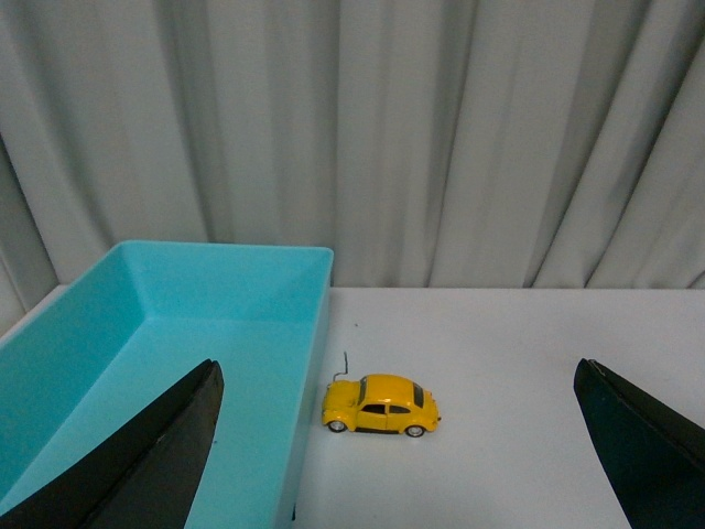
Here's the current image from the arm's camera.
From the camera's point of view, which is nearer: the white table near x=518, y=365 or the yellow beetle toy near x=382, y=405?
the yellow beetle toy

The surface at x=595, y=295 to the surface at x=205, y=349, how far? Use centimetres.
50.8 cm

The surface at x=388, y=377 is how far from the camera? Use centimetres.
40.2 cm

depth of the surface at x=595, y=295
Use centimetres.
59.4 cm

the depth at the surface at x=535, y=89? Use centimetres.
44.0 cm

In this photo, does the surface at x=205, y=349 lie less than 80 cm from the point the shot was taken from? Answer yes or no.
yes

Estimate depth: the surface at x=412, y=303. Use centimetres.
56.9 cm

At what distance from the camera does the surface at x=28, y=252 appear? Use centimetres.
54.4 cm

